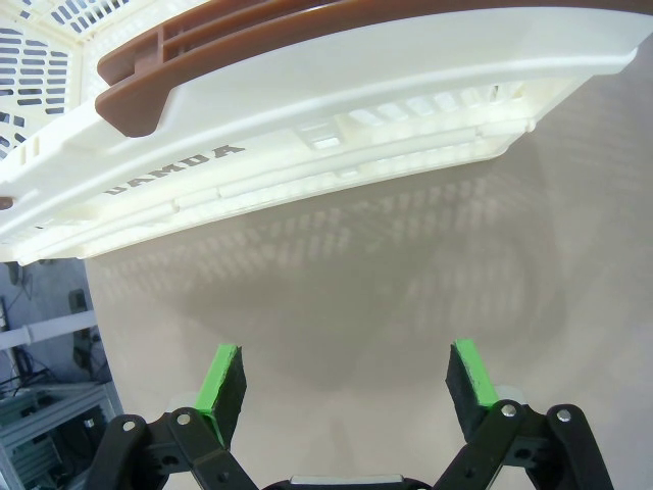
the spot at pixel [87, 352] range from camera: 134 centimeters
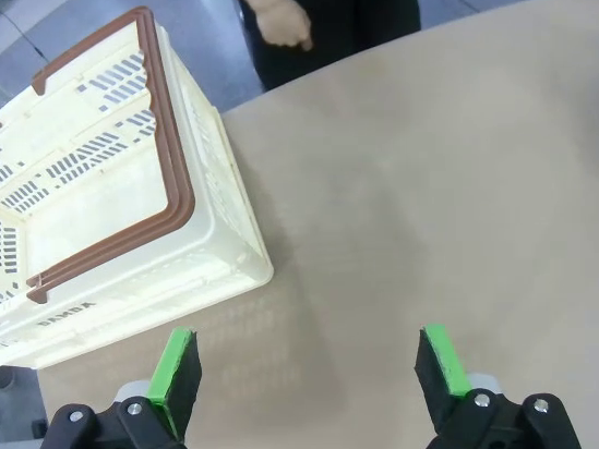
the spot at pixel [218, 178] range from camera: 39 centimeters
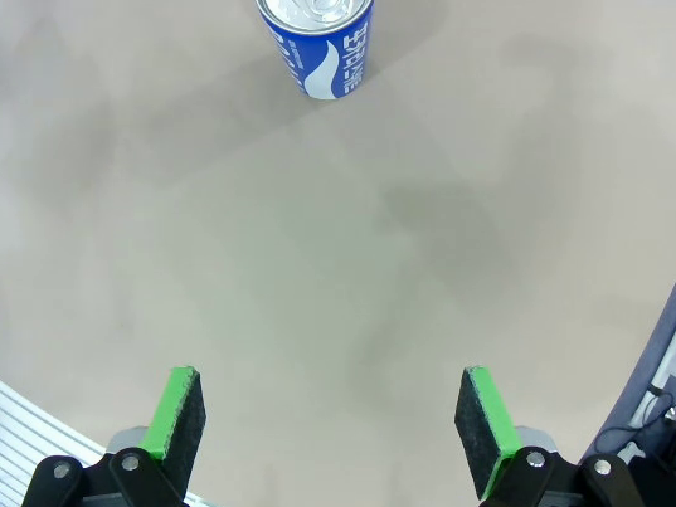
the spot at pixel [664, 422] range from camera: 119 centimeters
